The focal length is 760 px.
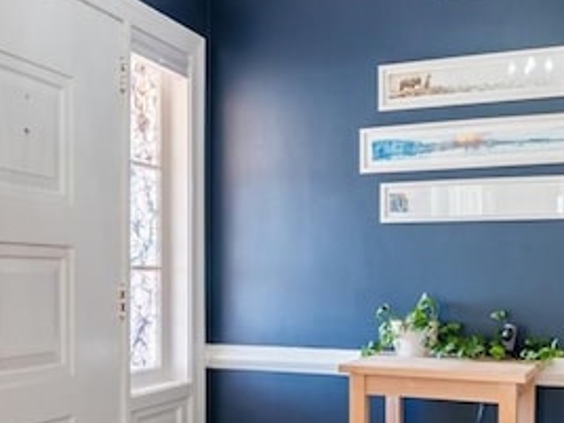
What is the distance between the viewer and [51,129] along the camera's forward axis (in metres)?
2.45

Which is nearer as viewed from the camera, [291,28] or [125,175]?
[125,175]

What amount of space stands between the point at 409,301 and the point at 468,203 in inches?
17.7

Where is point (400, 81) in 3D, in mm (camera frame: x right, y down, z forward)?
(473, -514, 3063)

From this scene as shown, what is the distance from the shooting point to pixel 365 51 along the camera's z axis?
3147mm

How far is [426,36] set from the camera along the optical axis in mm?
3053

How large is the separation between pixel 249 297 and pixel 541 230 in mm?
1238

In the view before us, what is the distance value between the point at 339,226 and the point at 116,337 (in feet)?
3.33

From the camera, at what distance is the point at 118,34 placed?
2777 mm

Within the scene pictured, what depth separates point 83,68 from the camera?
2.59 meters

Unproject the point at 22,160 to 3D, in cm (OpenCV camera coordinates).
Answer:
(-79, -15, 233)

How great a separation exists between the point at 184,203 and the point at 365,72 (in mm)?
923

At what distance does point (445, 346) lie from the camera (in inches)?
111

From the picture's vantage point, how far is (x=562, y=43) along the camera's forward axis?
2.85 m

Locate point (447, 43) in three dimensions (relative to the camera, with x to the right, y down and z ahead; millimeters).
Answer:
(645, -652, 3017)

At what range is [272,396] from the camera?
3.21 meters

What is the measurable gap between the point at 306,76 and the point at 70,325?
1451 mm

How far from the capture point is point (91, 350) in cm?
258

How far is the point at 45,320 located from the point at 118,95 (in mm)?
862

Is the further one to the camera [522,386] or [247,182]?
[247,182]

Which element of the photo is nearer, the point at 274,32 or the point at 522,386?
the point at 522,386
